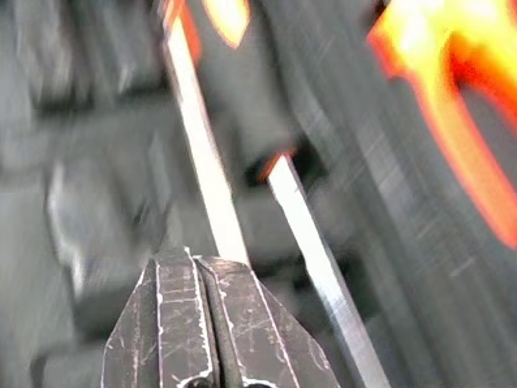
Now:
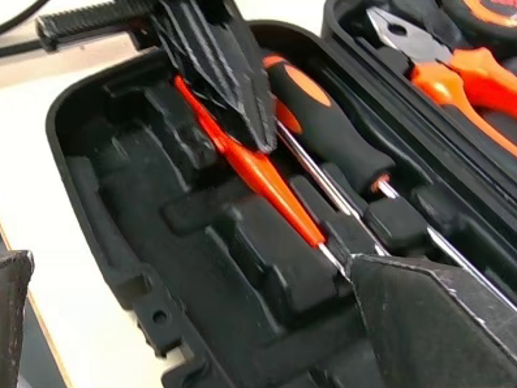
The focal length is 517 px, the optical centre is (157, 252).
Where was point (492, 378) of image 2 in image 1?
on the gripper
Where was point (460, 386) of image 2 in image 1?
on the gripper
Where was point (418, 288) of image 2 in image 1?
on the gripper
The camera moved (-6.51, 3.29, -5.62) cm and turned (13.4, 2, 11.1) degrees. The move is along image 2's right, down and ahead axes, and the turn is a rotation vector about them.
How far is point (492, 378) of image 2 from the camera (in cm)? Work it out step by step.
Match in image 1: it moves with the camera, so can't triangulate
Estimated depth ≈ 6.2 cm
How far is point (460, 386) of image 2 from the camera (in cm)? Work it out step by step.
Match in image 1: it moves with the camera, so can't triangulate
Estimated depth ≈ 6.8 cm
